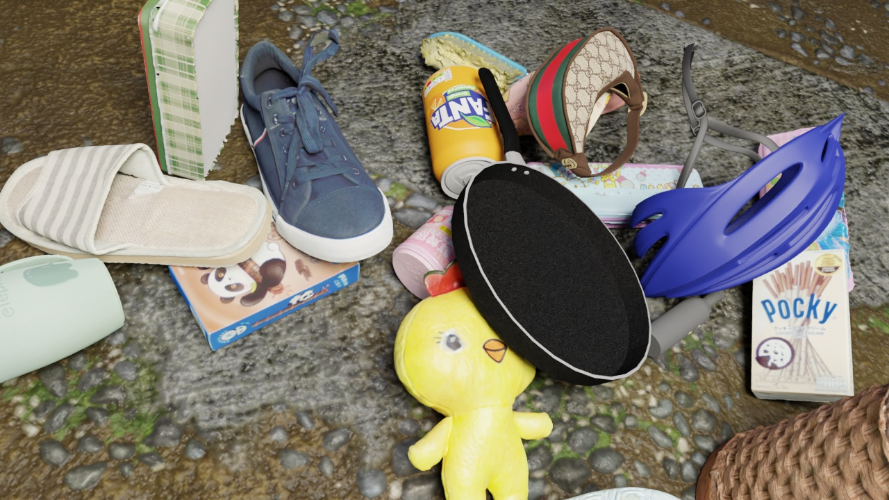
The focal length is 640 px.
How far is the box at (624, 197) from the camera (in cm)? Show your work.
Opposite edges: (533, 168), (697, 170)
Actual size: about 18.4 cm
Size in the image = sqrt((697 - 533)^2 + (170 - 168)^2) = 164 px
Depth = focal length * actual size / size in the image = 640 * 18.4 / 164 = 71.8 cm
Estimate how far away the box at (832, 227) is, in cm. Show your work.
Opposite edges: (784, 132), (849, 292)
Actual size: about 20.0 cm
Size in the image = sqrt((849 - 784)^2 + (292 - 132)^2) = 173 px
Depth = focal length * actual size / size in the image = 640 * 20.0 / 173 = 74.0 cm
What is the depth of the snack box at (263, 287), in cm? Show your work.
Opposite edges: (206, 339), (359, 263)
Actual size: about 16.1 cm
Size in the image = sqrt((359 - 206)^2 + (339 - 263)^2) = 171 px
Depth = focal length * actual size / size in the image = 640 * 16.1 / 171 = 60.3 cm
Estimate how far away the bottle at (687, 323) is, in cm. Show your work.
Opposite edges: (650, 345), (724, 291)
Actual size: about 9.2 cm
Size in the image = sqrt((724 - 650)^2 + (345 - 291)^2) = 92 px
Depth = focal length * actual size / size in the image = 640 * 9.2 / 92 = 64.0 cm
